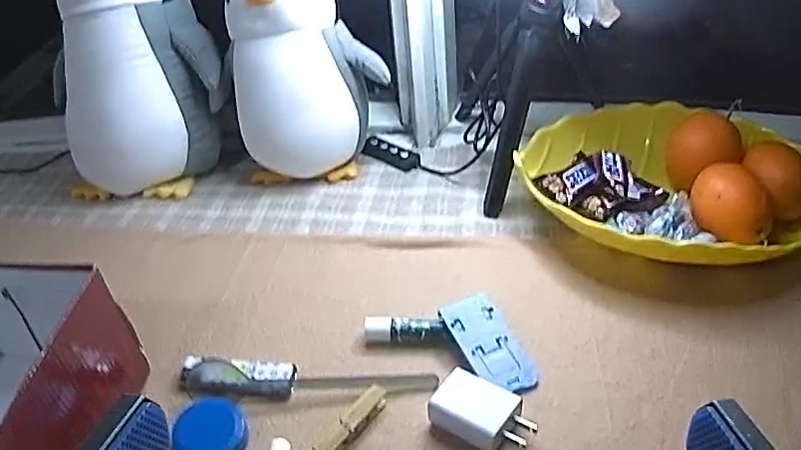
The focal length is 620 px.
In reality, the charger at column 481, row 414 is 4 cm wide.
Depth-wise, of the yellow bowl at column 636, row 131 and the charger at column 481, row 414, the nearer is the charger.
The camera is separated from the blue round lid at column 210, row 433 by 36 cm.
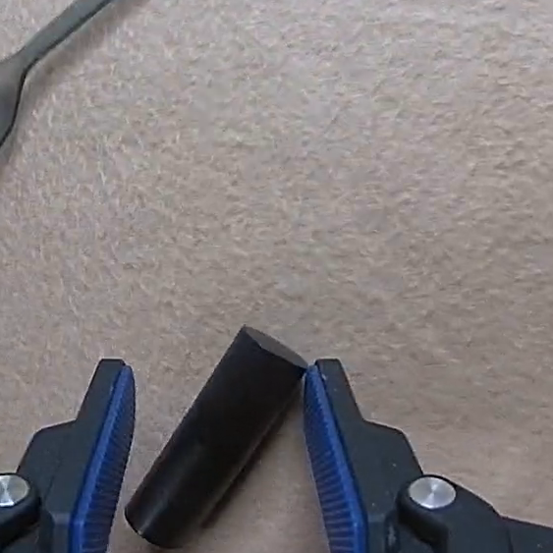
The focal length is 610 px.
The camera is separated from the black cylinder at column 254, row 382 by 12 cm.
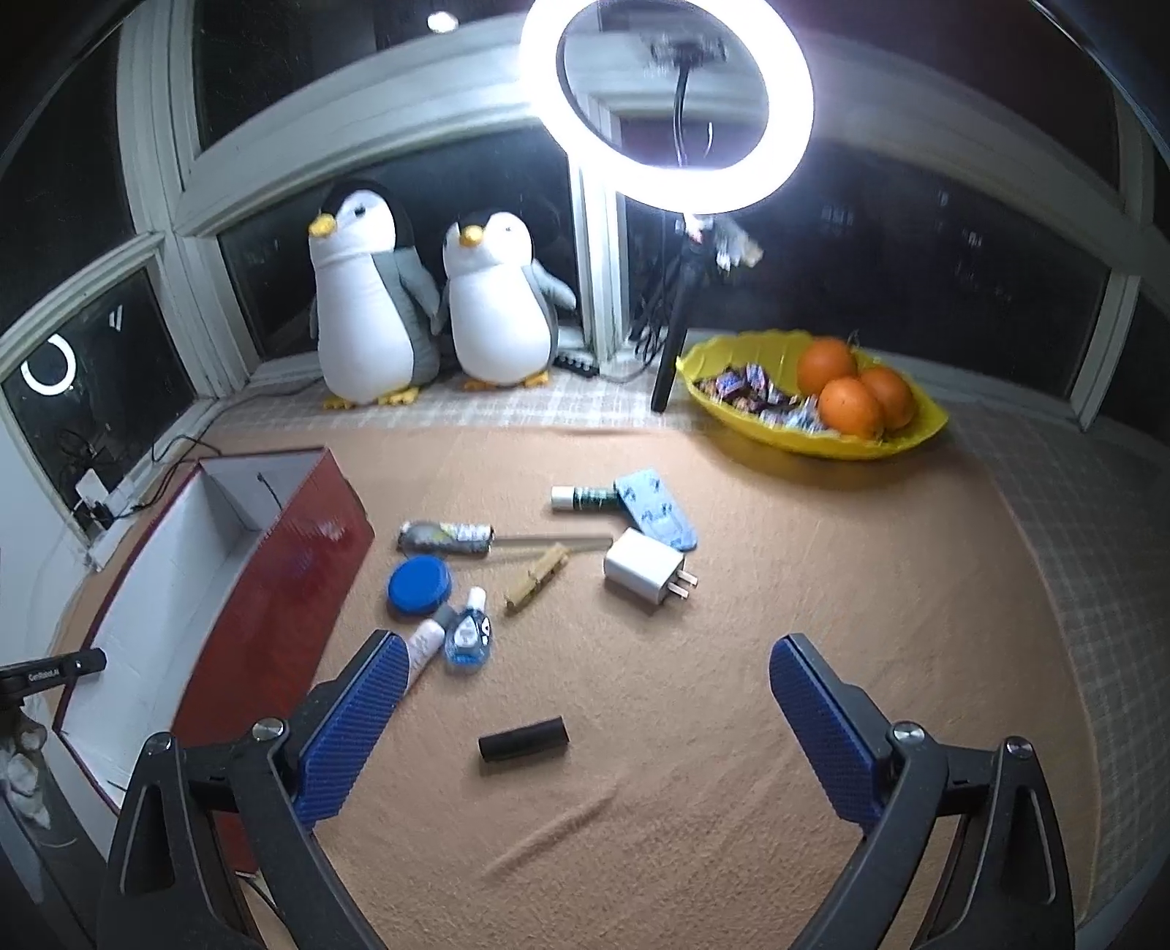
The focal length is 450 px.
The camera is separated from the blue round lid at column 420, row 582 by 32 cm.
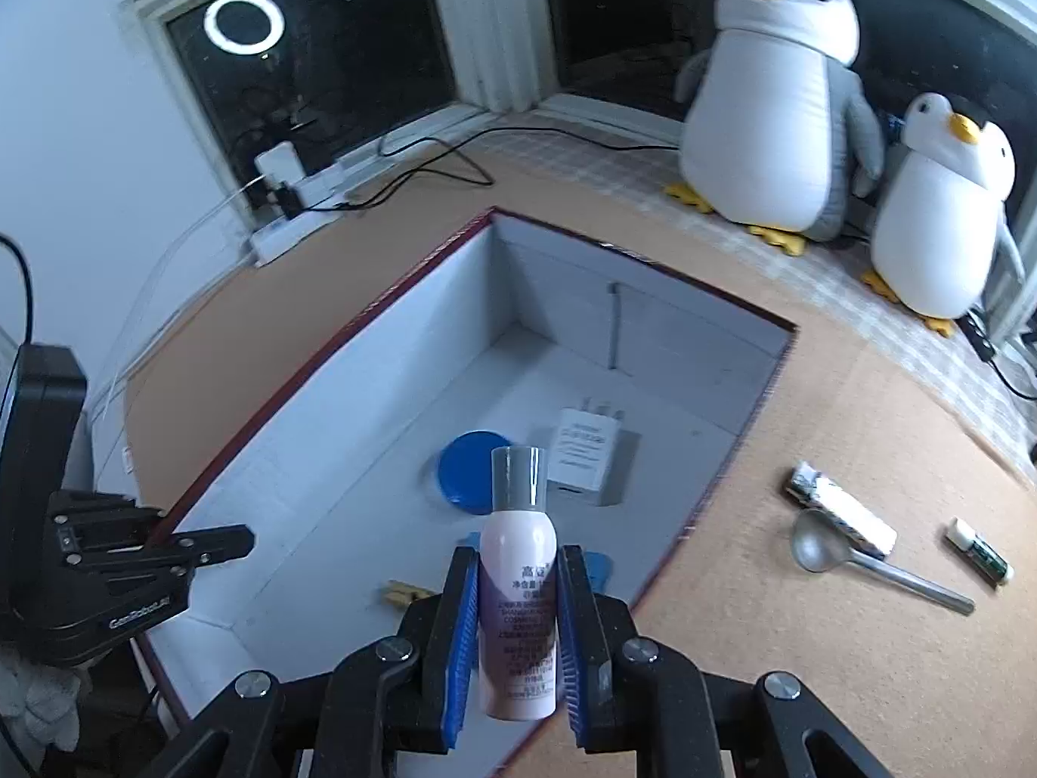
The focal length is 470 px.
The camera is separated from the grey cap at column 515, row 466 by 12 cm.
